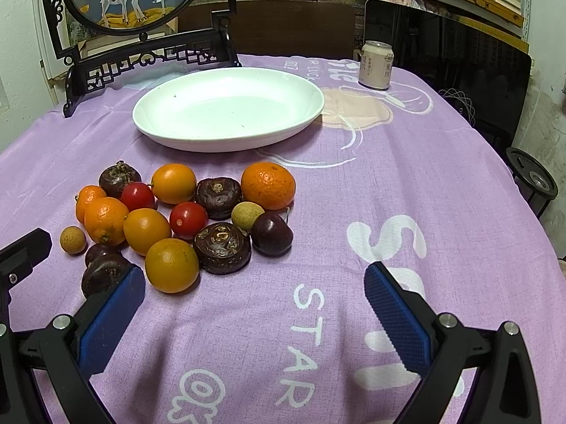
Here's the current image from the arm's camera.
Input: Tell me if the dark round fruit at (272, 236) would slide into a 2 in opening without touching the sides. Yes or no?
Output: yes
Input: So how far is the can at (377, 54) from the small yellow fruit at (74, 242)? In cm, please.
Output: 53.1 cm
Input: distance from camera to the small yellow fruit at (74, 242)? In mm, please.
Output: 182 mm
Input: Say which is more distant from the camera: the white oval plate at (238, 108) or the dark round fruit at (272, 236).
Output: the white oval plate
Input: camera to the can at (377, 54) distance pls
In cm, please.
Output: 40.7 cm
